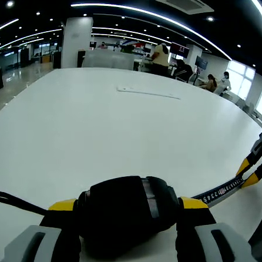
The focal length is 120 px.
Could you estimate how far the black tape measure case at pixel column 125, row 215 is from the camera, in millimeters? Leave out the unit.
68

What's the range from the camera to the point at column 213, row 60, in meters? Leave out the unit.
5.043

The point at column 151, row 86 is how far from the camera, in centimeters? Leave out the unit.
62.6

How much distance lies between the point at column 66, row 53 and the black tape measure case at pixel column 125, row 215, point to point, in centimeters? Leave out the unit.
604.3

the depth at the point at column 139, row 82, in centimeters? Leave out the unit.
65.0

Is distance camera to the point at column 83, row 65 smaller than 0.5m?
no

